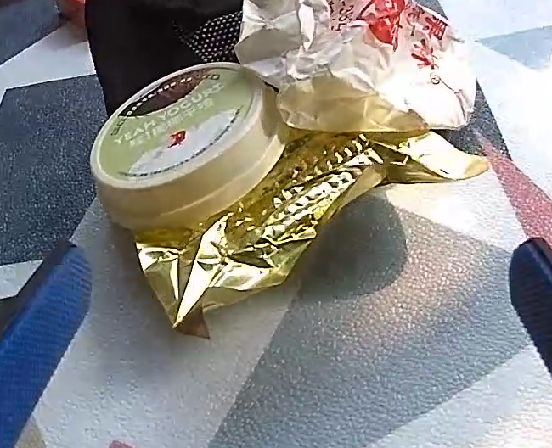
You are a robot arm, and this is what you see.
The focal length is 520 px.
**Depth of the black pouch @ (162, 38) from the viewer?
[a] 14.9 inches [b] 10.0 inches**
b

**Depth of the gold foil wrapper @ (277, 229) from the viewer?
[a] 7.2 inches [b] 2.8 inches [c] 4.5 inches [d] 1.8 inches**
a

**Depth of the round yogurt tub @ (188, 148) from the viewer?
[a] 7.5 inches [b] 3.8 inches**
a

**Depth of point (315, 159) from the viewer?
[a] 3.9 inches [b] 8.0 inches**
b

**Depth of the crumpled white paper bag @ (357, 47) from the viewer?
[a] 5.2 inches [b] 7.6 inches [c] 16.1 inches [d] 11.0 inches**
b

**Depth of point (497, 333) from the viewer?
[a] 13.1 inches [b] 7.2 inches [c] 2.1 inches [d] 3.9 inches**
b

